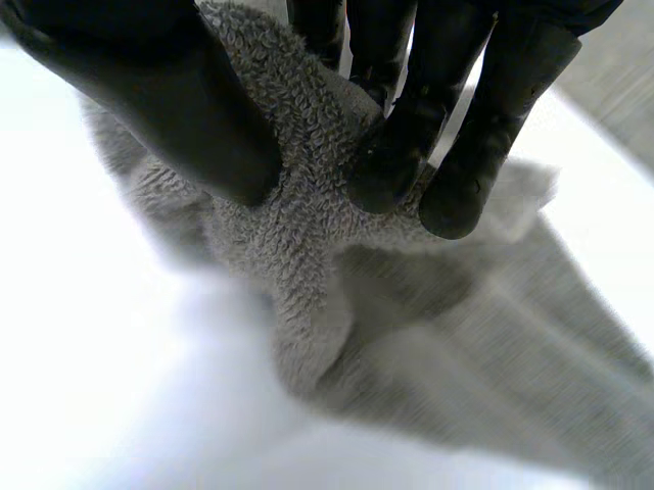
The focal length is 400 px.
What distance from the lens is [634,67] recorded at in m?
0.512

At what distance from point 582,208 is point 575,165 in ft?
0.256

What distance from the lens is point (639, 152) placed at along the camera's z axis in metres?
0.523

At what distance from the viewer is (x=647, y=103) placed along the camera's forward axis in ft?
1.665

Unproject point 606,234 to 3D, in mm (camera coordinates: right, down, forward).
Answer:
(285, -7, 401)

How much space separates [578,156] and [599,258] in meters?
0.170

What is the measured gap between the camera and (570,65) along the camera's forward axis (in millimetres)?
570

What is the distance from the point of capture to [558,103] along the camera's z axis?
0.562 meters

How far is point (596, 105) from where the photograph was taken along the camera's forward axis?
553mm

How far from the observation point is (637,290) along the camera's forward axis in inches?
14.27

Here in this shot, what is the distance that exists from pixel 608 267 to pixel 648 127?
0.270 metres

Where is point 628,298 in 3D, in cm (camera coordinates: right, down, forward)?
(26.9, 5.0, 35.1)

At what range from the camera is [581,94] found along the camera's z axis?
22.22 inches

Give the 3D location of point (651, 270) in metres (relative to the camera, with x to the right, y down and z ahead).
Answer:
(0.320, 0.028, 0.388)

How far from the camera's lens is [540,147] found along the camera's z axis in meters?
0.463
